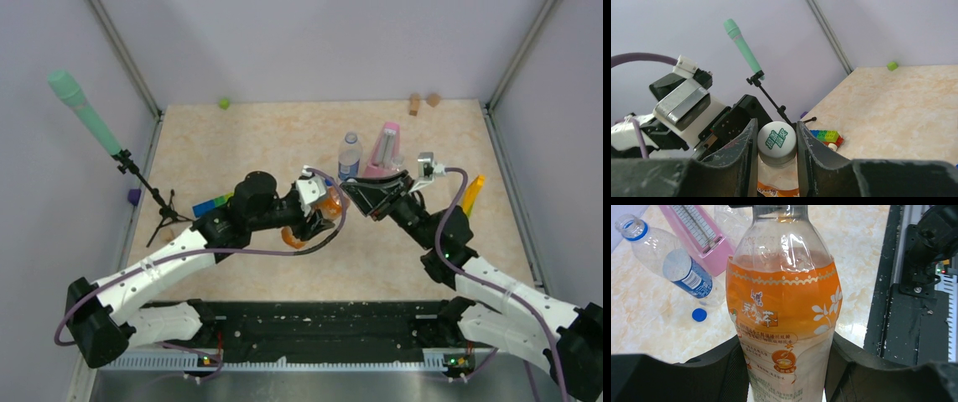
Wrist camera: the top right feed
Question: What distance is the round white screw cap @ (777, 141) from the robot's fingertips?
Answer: about 0.028 m

